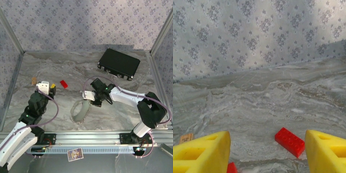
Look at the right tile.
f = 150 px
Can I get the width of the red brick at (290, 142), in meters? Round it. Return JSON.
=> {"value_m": 0.04}
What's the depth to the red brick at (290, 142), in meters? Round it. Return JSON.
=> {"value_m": 0.31}
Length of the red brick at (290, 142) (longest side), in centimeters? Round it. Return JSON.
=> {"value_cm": 7}
